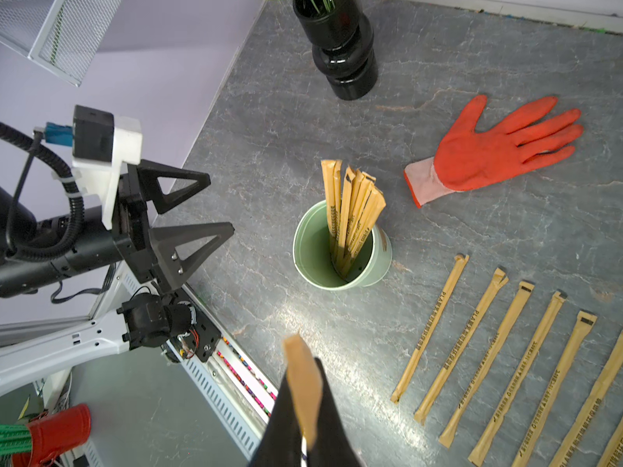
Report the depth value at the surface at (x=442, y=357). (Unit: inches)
15.5
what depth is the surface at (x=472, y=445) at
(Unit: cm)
36.7
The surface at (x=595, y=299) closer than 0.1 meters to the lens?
nope
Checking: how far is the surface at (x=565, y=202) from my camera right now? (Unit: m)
0.362
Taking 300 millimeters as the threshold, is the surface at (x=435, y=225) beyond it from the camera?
yep
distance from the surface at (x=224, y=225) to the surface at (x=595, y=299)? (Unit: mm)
453
